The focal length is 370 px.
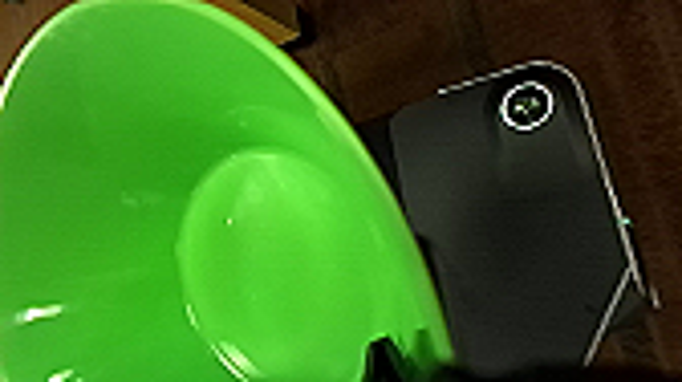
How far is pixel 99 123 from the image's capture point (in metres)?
0.15

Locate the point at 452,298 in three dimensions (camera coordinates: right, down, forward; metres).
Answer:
(0.140, 0.134, 0.455)

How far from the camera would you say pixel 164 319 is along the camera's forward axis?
0.18 m

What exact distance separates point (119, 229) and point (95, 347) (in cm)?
5.3

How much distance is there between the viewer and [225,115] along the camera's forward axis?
15.1 cm

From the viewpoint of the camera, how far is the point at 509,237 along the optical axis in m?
0.43

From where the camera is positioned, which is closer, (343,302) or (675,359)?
(343,302)

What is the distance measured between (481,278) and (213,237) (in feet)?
1.18

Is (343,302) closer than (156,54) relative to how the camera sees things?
No

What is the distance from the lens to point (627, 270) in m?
0.37

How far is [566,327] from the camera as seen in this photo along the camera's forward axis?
39.0 centimetres

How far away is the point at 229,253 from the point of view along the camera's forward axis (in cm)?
17.3

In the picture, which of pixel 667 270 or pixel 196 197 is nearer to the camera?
pixel 196 197

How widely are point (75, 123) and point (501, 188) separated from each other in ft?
1.37

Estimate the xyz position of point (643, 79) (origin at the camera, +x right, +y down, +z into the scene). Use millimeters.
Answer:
(496, -183, 597)

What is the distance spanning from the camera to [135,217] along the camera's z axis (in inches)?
6.71

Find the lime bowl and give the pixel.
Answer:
(205, 225)

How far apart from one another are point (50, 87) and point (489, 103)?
1.418ft
